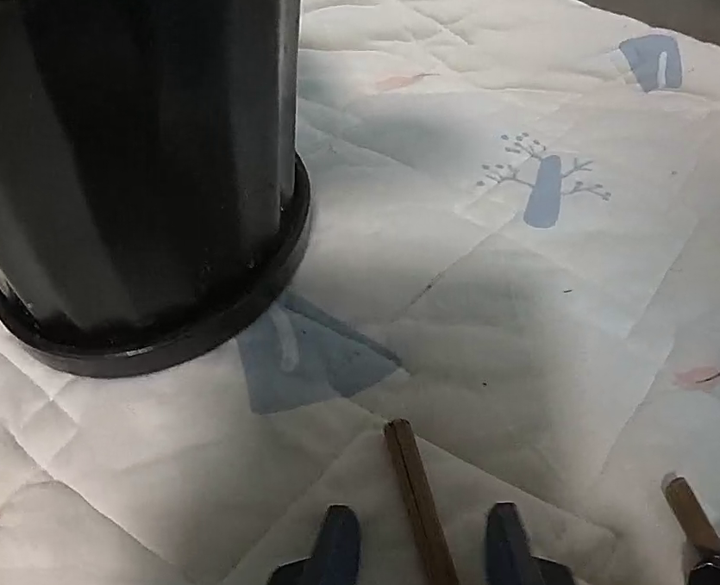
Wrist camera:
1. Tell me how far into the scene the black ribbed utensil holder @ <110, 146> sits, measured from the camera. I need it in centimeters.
The depth is 9.0 cm.
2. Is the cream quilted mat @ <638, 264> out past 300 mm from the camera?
no
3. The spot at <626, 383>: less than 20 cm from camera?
yes
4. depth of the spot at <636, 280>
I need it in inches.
The camera is 7.0 in from the spot at <636, 280>.
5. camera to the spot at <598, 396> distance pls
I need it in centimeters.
The camera is 14.7 cm from the spot at <598, 396>.
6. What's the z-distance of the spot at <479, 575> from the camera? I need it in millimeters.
I'd estimate 113 mm.
